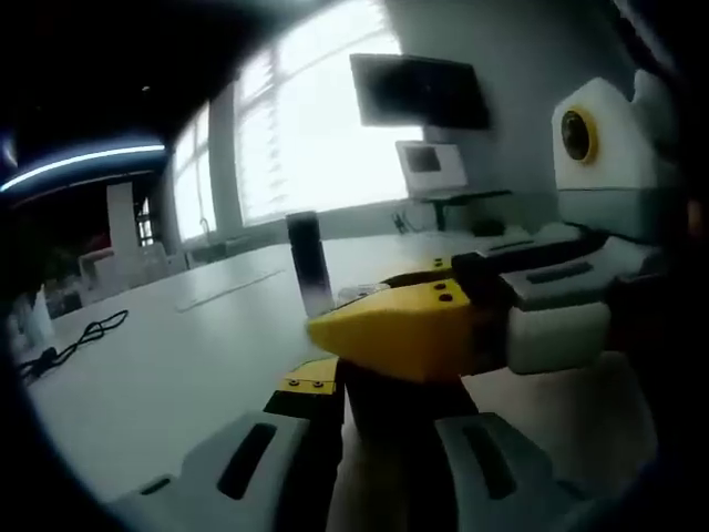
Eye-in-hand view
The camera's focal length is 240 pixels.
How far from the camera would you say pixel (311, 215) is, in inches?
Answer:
10.2 inches
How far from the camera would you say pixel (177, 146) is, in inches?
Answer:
100.4 inches
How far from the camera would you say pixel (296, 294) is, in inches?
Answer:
15.2 inches
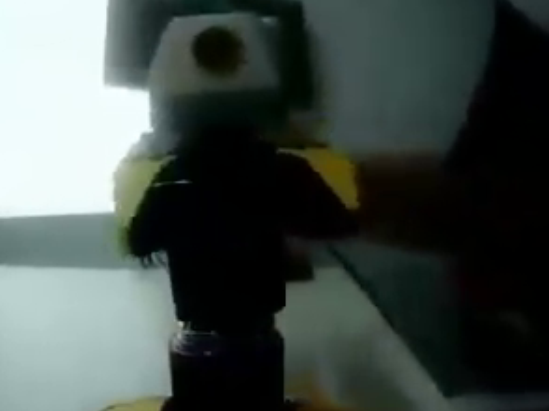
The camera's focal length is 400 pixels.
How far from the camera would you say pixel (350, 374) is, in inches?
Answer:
11.1 inches
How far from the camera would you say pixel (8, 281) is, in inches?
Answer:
26.7 inches
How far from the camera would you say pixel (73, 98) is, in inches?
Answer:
53.0 inches
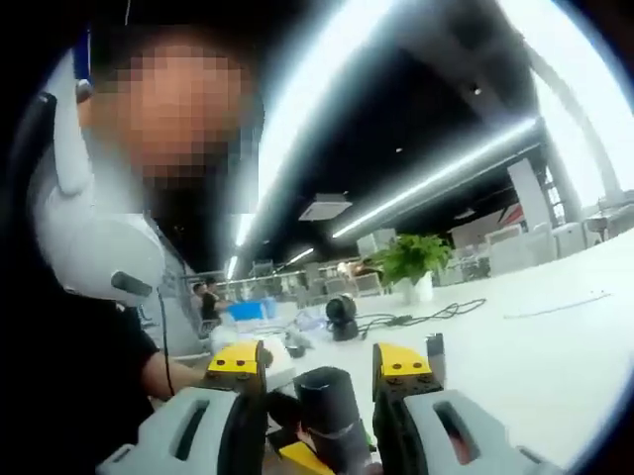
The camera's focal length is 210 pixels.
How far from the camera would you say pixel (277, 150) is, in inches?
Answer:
99.6 inches
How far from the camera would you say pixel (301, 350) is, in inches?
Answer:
20.3 inches
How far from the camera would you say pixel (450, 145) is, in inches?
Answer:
110.0 inches
